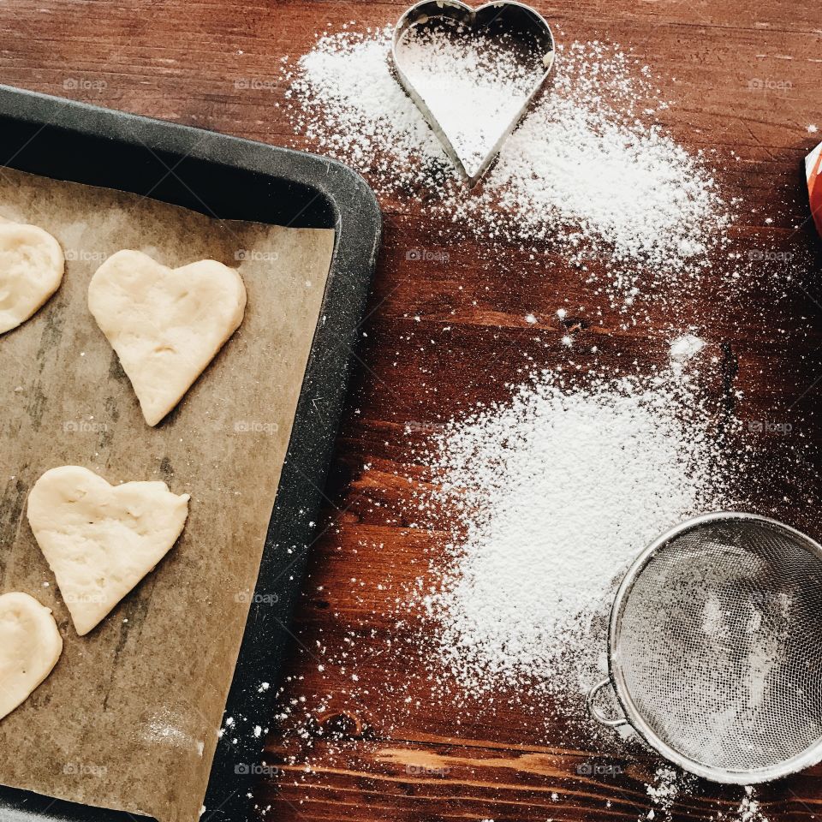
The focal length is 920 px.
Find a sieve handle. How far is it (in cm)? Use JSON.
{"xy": [598, 711], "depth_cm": 38.8}
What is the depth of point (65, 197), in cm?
40.1
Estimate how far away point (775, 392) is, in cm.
39.8
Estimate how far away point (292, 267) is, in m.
0.391
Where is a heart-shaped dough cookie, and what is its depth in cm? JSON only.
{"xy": [165, 321], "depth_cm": 39.5}
